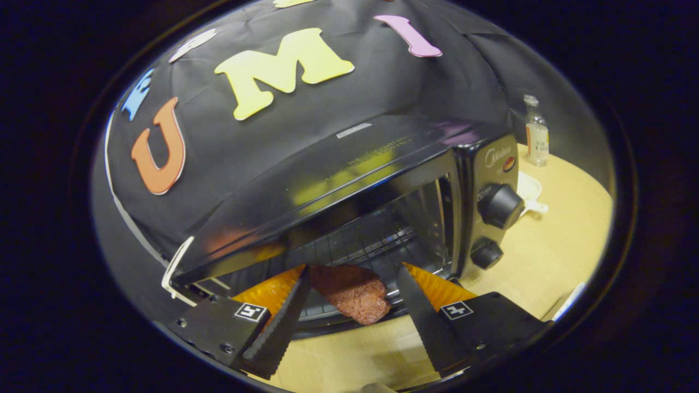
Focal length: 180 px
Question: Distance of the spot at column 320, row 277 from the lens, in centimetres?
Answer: 17.2 centimetres

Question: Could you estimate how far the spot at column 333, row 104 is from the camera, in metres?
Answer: 0.398 metres

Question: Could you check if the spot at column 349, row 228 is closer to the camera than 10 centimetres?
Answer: no

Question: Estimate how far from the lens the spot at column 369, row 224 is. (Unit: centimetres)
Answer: 28.0 centimetres

